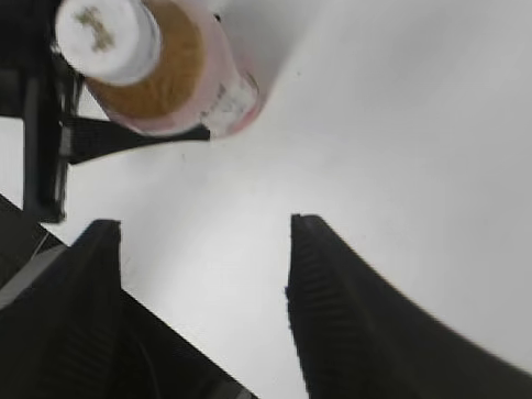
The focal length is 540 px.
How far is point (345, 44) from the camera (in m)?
0.376
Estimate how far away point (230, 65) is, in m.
0.244
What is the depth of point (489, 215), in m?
0.356
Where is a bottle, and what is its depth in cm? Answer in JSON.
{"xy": [153, 55], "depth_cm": 19.6}
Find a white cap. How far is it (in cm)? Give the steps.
Position in the image: (109, 35)
Opposite edges: (56, 19), (159, 48)
Apparent span = √((159 - 56)² + (48 - 19)²) = 107 px
True span ≈ 3.6 cm
Distance = focal length · true span / apparent span = 540 · 3.6 / 107 = 18.2 cm
